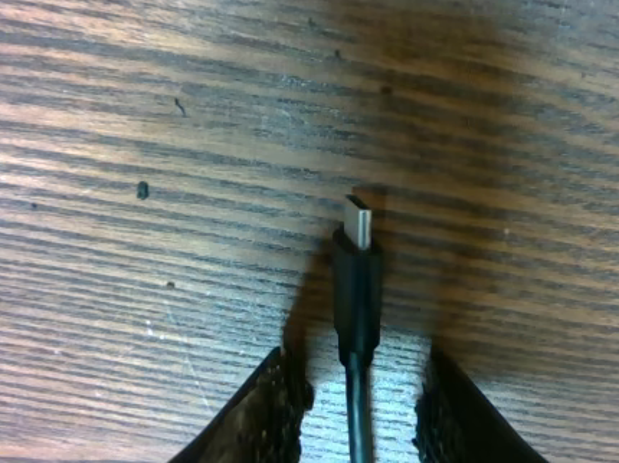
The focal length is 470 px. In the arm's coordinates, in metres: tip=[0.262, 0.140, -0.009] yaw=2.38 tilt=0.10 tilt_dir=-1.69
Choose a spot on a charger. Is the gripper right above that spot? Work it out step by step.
Charger: pixel (357, 306)
Going straight down, the gripper lands at: (369, 369)
Error right in the image ≈ -0.002 m
Error up in the image ≈ 0.014 m
Image right, in the arm's axes = (cos(yaw), sin(yaw)) = (cos(2.38), sin(2.38)) = (-0.724, 0.690)
Image up, in the arm's axes = (-sin(yaw), cos(yaw)) = (-0.690, -0.724)
Move = error right · image right + error up · image up = -0.002 · (-0.724, 0.690) + 0.014 · (-0.690, -0.724) = (-0.008, -0.012) m
New position = tip + move = (0.262, 0.140) + (-0.008, -0.012) = (0.254, 0.128) m
Length of the move = √((-0.008)² + (-0.012)²) = 0.014 m
Lined up (within 0.02 m)? 0.014 < 0.02, so yes
